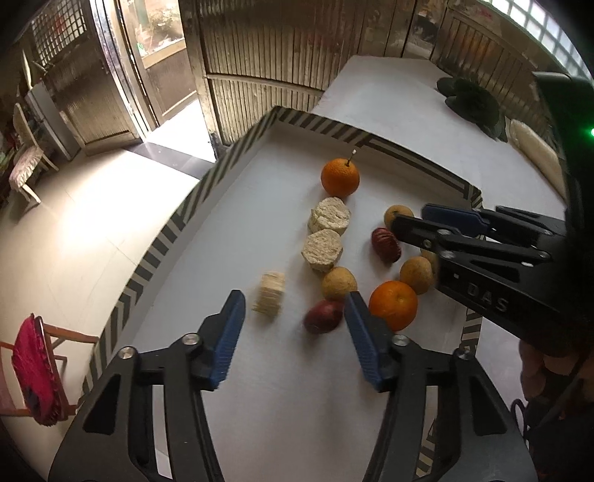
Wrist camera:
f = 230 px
**Question:** The spot at (x=463, y=108) — depth?
**Answer:** 294 millimetres

**Question:** Tell me the distance from the viewpoint to the spot at (x=258, y=184).
**Answer:** 192 millimetres

**Question:** in the picture how much farther away the spot at (x=169, y=156) is than the spot at (x=358, y=265)
**Answer:** 1122 millimetres

**Question:** Depth reading at the spot at (x=462, y=337)?
**Answer:** 120 millimetres

